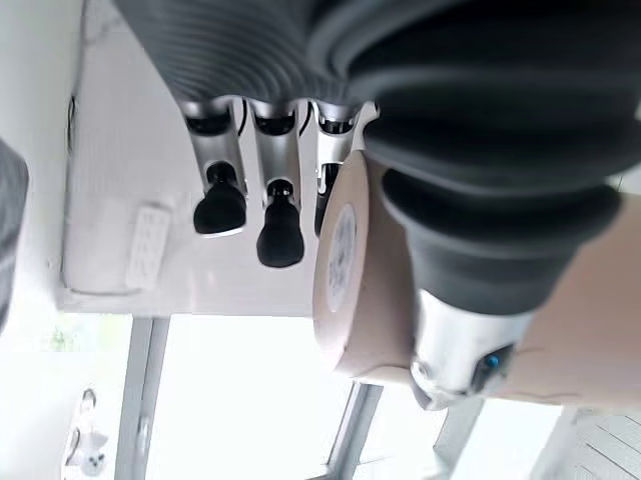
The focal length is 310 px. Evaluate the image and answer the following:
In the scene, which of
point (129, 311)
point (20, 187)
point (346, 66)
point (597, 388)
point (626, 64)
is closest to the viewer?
point (626, 64)

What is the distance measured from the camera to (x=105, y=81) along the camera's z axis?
2.199 feet

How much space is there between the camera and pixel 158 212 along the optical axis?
76.5cm

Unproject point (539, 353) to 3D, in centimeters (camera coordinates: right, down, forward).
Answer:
(6.7, 3.0, 9.8)

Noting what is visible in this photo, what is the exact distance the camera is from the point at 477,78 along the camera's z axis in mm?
50

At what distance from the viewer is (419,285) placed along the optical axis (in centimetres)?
7.7

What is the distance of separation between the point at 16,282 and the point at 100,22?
1.794 ft

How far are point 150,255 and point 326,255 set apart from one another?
0.803 metres

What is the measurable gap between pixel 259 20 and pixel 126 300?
919 millimetres

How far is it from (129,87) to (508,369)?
873 mm

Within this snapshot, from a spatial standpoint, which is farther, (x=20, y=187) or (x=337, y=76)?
(x=20, y=187)

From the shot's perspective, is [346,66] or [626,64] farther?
[346,66]

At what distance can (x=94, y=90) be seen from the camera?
66.6 centimetres

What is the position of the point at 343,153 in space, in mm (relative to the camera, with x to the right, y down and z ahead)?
(7, -44, 131)

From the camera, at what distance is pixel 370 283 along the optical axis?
85 millimetres

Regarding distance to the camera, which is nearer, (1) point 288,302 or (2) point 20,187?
(2) point 20,187

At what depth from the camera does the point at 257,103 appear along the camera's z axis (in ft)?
0.322

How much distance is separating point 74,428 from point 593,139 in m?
0.908

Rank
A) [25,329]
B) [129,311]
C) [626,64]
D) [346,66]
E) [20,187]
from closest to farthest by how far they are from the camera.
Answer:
[626,64], [346,66], [20,187], [25,329], [129,311]

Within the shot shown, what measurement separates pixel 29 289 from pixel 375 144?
2.330ft

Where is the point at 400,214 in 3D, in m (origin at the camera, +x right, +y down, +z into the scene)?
(0.016, -0.009, 0.067)

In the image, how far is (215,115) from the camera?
0.328 feet

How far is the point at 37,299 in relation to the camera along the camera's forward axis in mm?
587
